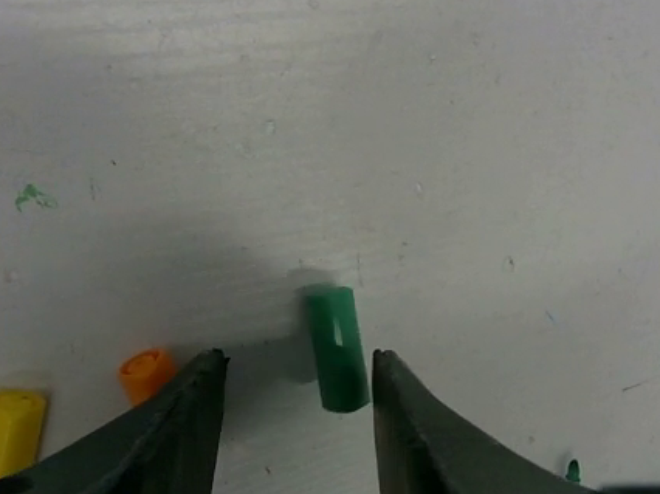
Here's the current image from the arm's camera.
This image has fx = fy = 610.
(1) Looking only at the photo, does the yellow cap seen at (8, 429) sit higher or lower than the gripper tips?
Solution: Lower.
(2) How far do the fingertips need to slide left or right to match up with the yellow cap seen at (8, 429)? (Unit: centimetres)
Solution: 6.3 cm left.
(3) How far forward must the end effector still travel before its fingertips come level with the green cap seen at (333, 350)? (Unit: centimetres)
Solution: Approximately 0.6 cm.
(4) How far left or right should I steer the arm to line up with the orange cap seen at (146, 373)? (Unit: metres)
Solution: 0.037 m left.
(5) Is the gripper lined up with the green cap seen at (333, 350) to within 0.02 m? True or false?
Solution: True.
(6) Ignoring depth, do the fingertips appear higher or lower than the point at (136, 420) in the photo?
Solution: Higher.
